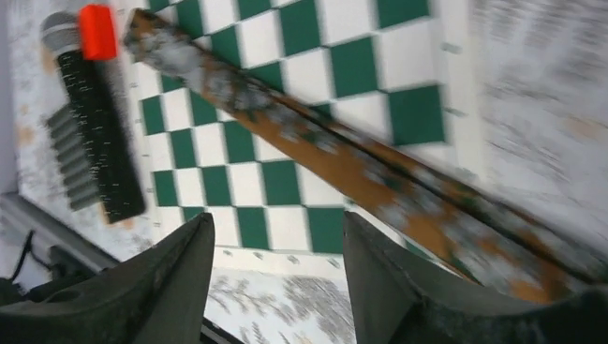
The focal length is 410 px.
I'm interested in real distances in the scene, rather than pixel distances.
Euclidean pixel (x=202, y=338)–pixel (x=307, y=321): 13.9 centimetres
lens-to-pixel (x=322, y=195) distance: 30.2 centimetres
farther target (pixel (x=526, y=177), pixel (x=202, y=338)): Pixel (x=202, y=338)
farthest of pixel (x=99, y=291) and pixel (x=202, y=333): Pixel (x=202, y=333)
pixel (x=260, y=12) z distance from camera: 30.5 centimetres
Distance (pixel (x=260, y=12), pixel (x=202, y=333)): 31.1 centimetres
